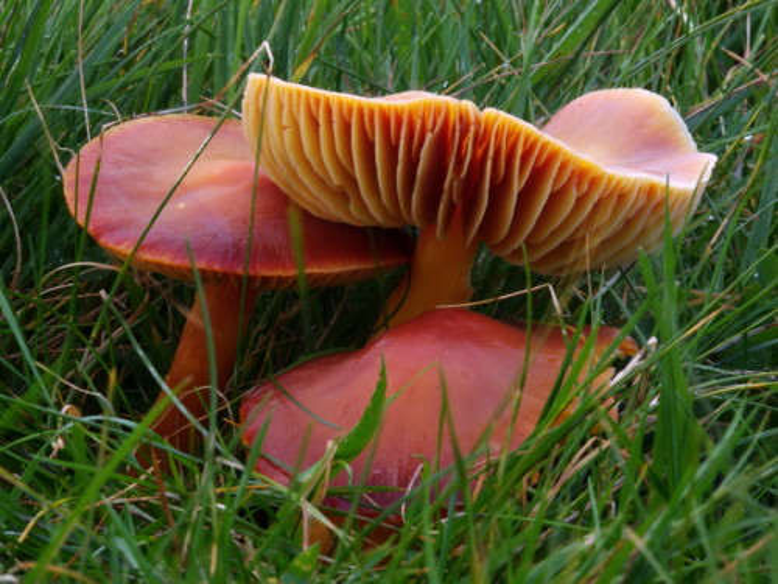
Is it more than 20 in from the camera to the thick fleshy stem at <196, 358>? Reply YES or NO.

NO.

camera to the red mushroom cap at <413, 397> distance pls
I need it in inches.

10.7 in.

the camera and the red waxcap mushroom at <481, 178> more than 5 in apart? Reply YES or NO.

YES.

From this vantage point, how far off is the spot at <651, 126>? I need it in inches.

12.0 in.

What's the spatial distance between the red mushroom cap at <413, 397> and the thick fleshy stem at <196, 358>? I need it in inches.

2.2 in.

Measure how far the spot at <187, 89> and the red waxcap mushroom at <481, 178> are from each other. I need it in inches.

3.7 in.

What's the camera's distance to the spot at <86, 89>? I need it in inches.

13.0 in.

